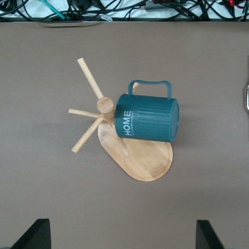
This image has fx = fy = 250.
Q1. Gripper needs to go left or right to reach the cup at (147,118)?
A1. right

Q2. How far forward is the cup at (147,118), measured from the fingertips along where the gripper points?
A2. 25.2 cm

